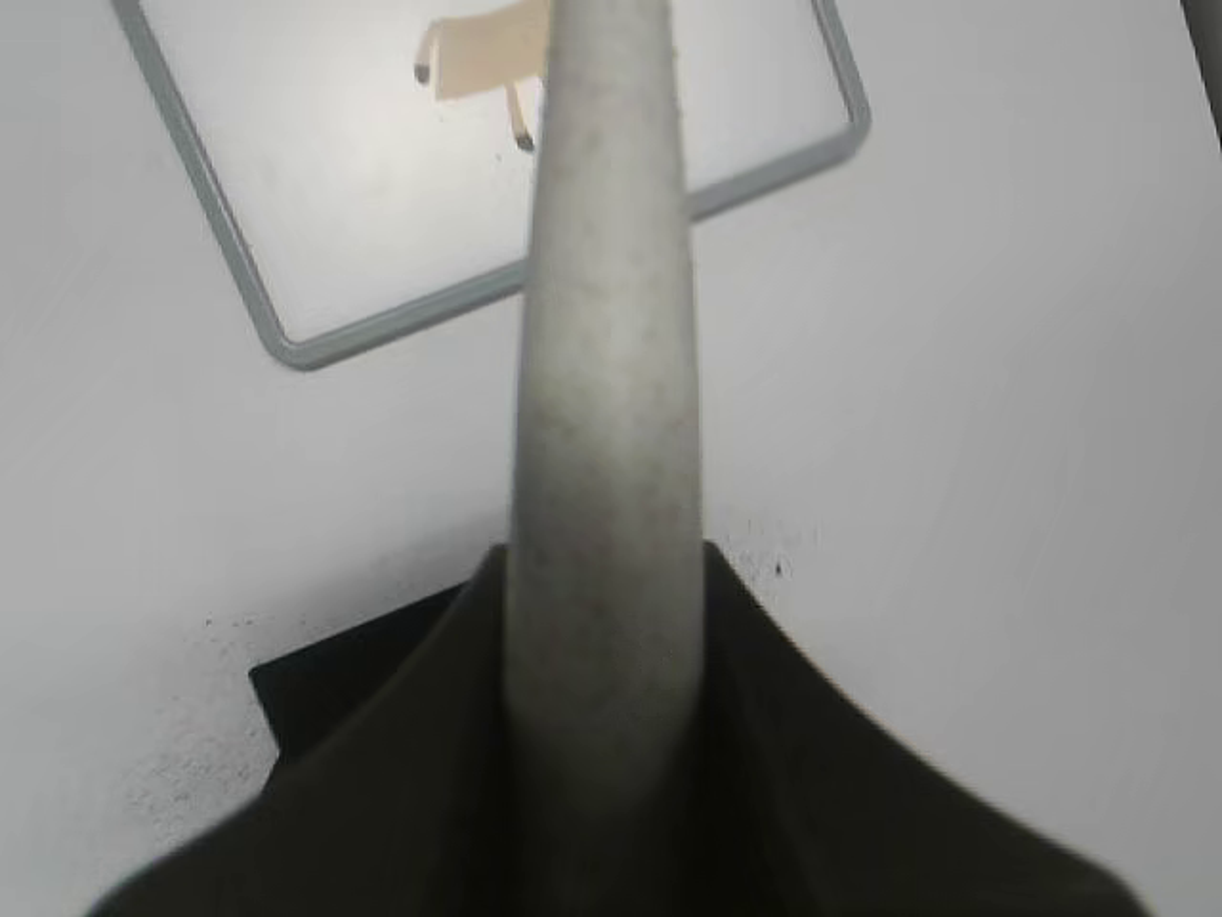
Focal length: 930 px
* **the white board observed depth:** 31.4 cm.
